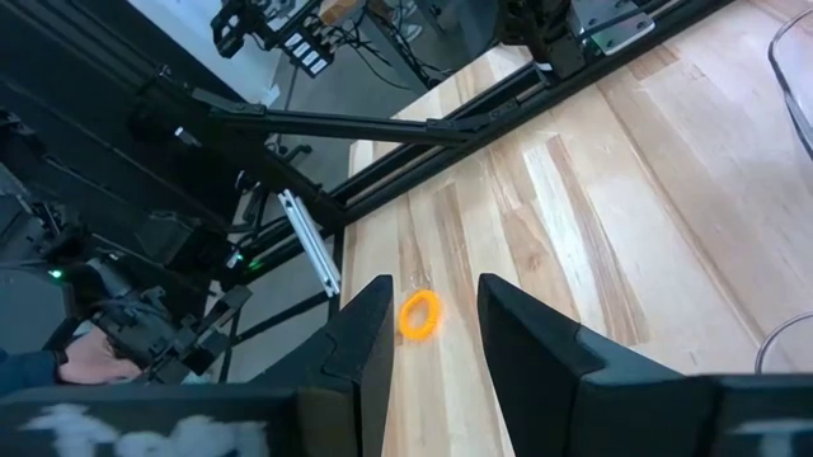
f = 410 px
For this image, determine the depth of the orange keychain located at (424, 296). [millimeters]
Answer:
438
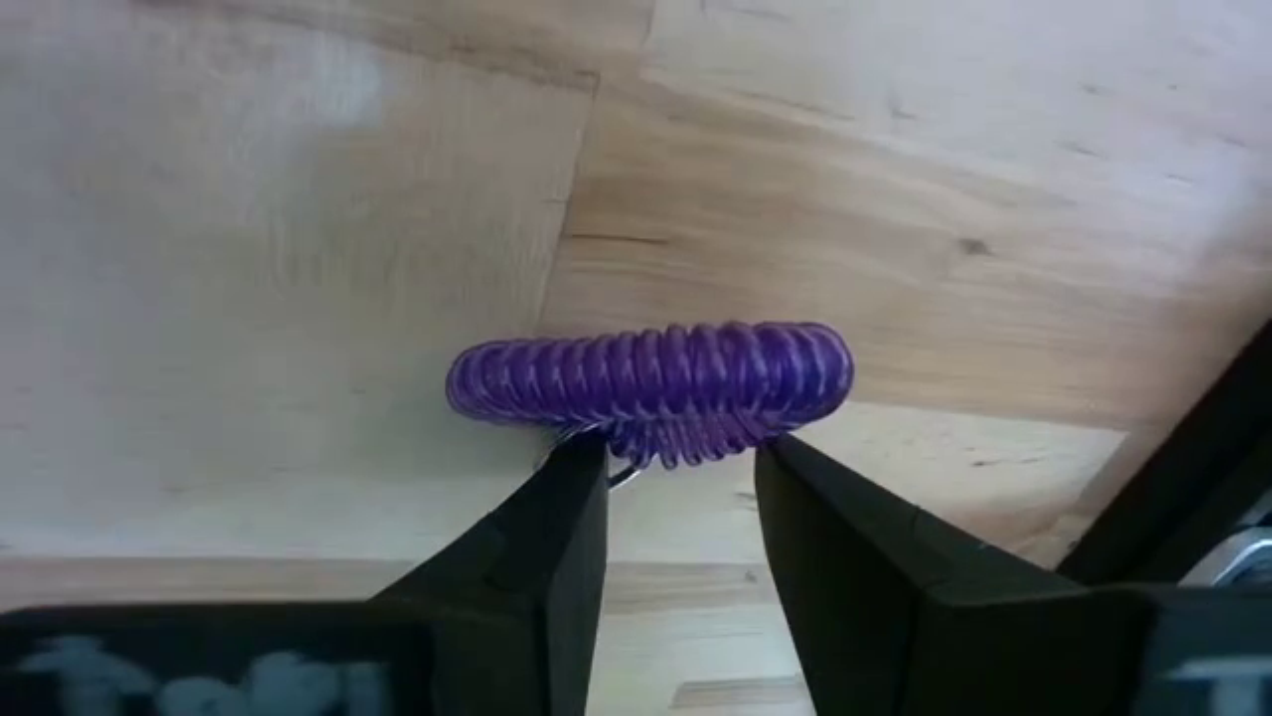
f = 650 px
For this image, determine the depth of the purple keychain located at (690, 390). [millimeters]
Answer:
92
